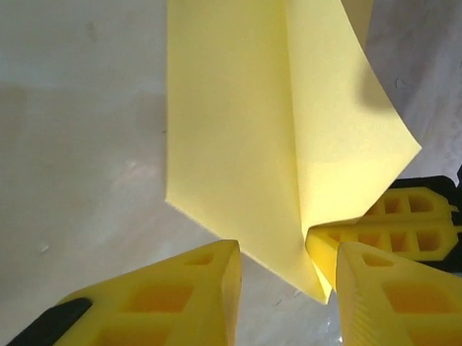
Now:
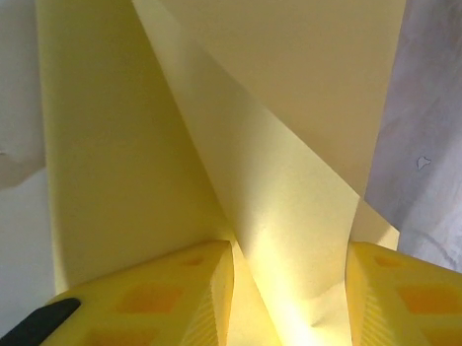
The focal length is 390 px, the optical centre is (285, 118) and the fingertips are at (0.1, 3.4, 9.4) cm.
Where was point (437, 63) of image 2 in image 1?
out of view
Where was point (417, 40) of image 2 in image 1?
out of view
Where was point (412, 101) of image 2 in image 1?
[391, 24]
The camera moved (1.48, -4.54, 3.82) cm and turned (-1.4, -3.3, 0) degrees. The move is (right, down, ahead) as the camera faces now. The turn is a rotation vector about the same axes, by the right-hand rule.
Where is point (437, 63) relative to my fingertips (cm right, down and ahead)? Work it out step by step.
Same point in image 1: out of view, so can't triangulate
Depth by eye ≈ 16.3 cm
Right of the camera = (x − centre x) × depth ÷ focal length = (437 − 285) × 16.3 ÷ 390 = 6.4 cm
Down from the camera = (y − centre y) × depth ÷ focal length = (63 − 118) × 16.3 ÷ 390 = -2.3 cm
From the fingertips = (right, down, depth) − fingertips = (6.4, -2.3, 16.3) − (0.1, 3.4, 9.4) = (6.3, -5.7, 6.9) cm
Between the fingers? no
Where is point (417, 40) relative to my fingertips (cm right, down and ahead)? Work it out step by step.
Same point in image 1: out of view, so can't triangulate
Depth by eye ≈ 14.3 cm
Right of the camera = (x − centre x) × depth ÷ focal length = (417 − 285) × 14.3 ÷ 390 = 4.8 cm
Down from the camera = (y − centre y) × depth ÷ focal length = (40 − 118) × 14.3 ÷ 390 = -2.9 cm
From the fingertips = (right, down, depth) − fingertips = (4.8, -2.9, 14.3) − (0.1, 3.4, 9.4) = (4.7, -6.3, 4.9) cm
Between the fingers? no
